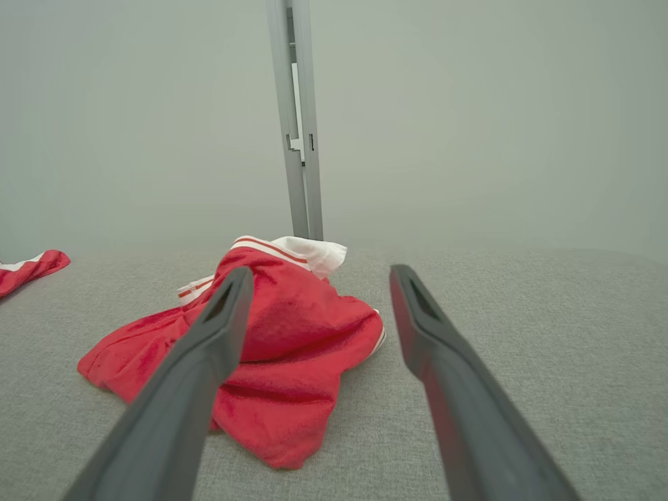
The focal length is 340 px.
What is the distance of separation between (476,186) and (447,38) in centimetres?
30.2

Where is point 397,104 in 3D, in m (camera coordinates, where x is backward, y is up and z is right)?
(-0.712, 0.299, 0.130)

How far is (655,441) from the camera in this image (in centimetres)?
22.7

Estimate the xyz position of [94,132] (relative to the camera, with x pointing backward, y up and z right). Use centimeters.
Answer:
(-79.6, 29.2, -59.0)

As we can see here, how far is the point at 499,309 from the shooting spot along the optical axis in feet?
1.175

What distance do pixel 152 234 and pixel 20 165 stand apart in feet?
1.329

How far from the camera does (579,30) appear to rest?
0.639m

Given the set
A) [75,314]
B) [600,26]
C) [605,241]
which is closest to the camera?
[75,314]

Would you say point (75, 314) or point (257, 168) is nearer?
point (75, 314)

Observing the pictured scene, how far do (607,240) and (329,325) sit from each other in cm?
82.2

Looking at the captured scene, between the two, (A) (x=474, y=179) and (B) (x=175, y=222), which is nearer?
(A) (x=474, y=179)

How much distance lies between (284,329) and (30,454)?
0.687 ft

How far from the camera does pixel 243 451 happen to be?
0.745 ft

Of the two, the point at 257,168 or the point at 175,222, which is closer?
the point at 257,168

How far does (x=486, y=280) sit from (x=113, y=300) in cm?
44.7

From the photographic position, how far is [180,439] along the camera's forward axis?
61mm

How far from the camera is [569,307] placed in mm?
361

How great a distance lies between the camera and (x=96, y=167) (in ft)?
2.736

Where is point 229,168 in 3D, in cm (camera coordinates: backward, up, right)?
(-80.7, 19.7, -24.9)

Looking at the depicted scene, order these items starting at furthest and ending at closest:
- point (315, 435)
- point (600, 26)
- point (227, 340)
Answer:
point (600, 26)
point (315, 435)
point (227, 340)

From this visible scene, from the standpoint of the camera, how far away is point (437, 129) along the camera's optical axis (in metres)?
0.728

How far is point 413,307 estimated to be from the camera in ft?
0.299

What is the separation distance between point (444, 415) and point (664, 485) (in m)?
0.243
